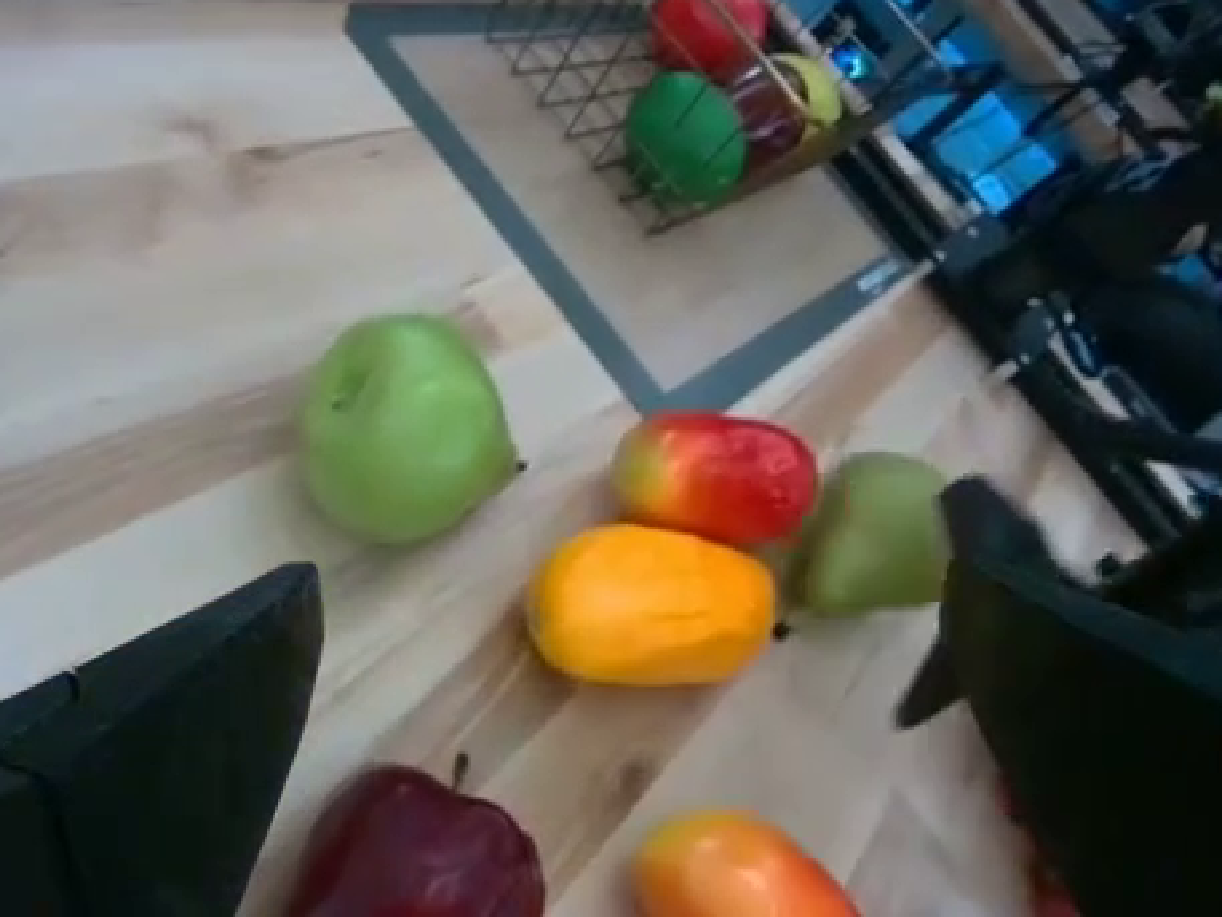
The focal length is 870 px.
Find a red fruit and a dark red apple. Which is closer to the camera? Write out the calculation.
Red fruit: pixel (715, 471), depth ≈ 35.2 cm
Dark red apple: pixel (423, 856), depth ≈ 20.6 cm
Depths: 20.6 < 35.2
Closer: dark red apple
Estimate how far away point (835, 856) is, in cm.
36.0
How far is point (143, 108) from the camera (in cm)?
35.2
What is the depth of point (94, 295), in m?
0.30
